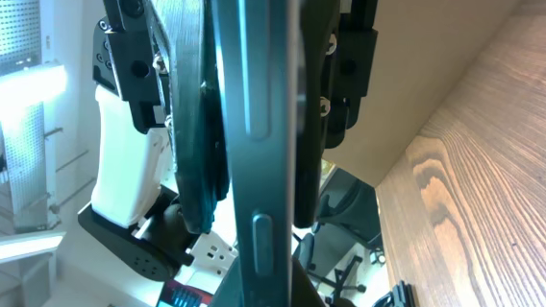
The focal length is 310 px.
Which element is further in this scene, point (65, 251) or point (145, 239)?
point (65, 251)

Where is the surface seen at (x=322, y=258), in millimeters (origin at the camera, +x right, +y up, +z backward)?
(449, -954, -2819)

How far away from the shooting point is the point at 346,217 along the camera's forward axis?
1395 millimetres

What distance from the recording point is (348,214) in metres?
1.38

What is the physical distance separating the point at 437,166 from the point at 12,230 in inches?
156.91

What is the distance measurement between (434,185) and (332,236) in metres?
2.19

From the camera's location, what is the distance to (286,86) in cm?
4.6

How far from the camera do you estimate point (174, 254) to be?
0.36 metres

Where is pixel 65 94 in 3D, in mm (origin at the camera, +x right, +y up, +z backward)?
(-1970, 563, -2940)

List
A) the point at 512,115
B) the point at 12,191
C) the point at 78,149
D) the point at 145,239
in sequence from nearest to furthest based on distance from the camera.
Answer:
the point at 145,239, the point at 512,115, the point at 12,191, the point at 78,149

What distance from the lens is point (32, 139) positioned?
2822 millimetres

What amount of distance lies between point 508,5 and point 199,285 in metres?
0.78

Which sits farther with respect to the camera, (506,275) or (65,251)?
(65,251)

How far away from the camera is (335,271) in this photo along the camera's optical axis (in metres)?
2.87

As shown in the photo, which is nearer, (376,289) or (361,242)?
(361,242)

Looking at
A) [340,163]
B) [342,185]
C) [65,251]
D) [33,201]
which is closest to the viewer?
[340,163]

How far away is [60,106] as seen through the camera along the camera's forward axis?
294.1cm

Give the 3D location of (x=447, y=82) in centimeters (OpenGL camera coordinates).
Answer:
(41.1, 16.9, -73.3)

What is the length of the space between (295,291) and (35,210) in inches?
161.09

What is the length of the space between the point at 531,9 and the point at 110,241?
2.605 ft

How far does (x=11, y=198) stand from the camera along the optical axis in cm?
293.0

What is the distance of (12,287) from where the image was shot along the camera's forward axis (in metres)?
3.53

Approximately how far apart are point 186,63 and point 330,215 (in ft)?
4.86
